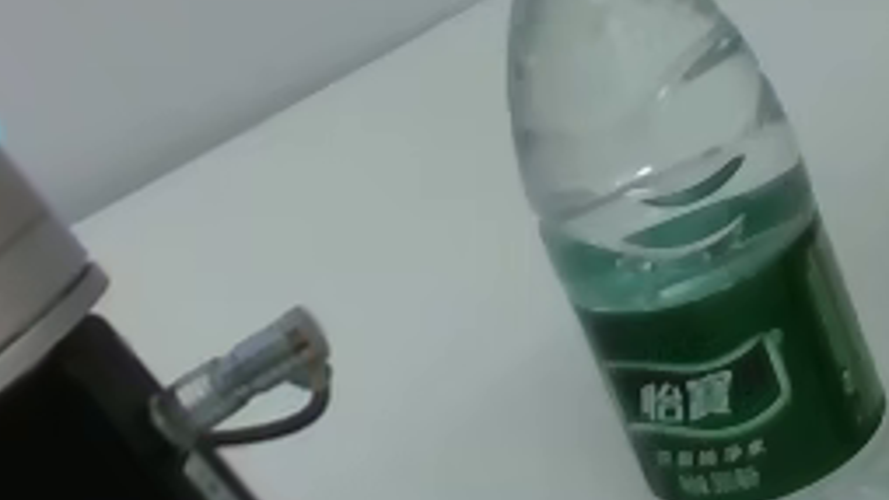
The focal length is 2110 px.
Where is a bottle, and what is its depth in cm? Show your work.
Pixel: (691, 229)
Endpoints: (549, 250), (803, 161)
Apparent size = √((803 − 549)² + (250 − 161)²) = 269 px
Real size ≈ 5.8 cm
Depth = focal length × real size / apparent size = 2110 × 5.8 / 269 = 45.5 cm
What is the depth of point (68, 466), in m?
0.302
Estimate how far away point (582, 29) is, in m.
0.431
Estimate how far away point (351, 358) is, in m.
0.678
